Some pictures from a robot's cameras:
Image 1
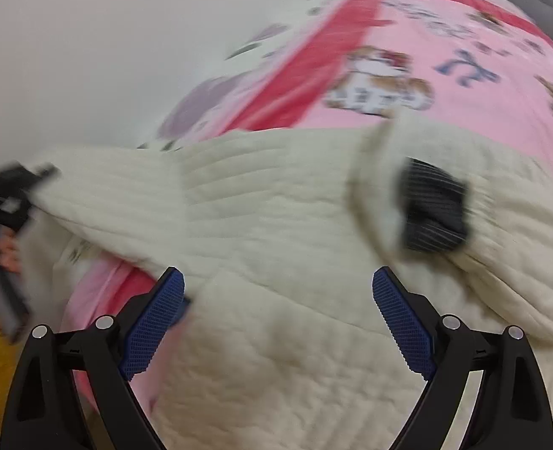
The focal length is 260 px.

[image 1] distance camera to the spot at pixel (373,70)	41.6 cm.
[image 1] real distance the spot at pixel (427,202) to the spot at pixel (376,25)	61.7 cm.
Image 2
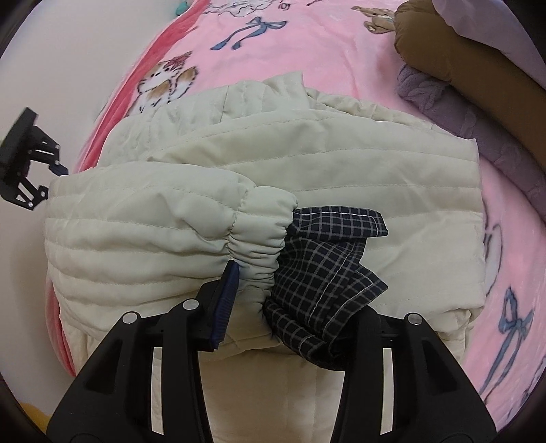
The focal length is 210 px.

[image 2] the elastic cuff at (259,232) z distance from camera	10.5 cm.
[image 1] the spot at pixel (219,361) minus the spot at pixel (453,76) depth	-15.3 cm.
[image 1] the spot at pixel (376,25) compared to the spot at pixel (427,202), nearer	The spot at pixel (427,202).
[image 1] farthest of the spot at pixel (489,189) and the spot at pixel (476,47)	The spot at pixel (476,47).
